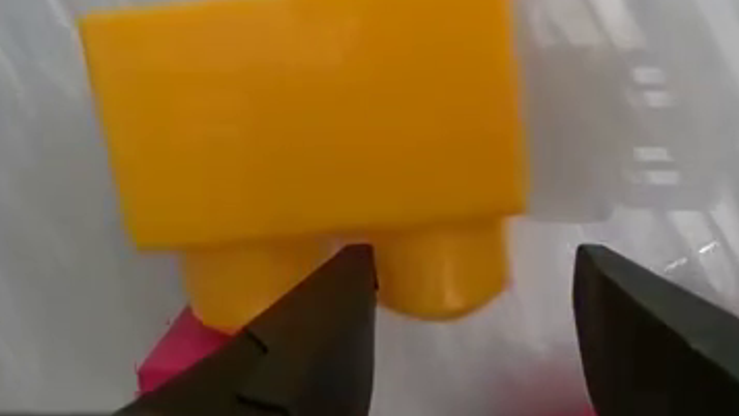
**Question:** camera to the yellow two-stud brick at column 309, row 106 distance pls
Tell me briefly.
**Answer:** About 9.9 centimetres from the camera.

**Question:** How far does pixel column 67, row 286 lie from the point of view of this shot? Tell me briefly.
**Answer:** Close to 15.0 centimetres.

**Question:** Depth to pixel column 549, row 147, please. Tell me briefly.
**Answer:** The depth is 13.0 centimetres.

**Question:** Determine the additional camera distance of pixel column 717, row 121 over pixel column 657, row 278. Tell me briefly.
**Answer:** 3.5 centimetres farther.

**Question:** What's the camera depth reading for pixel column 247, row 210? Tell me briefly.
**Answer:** 10.5 centimetres from the camera.

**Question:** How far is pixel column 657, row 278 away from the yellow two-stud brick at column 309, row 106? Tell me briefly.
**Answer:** Roughly 5.4 centimetres in a straight line.

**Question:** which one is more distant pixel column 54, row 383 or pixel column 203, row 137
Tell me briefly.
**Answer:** pixel column 54, row 383

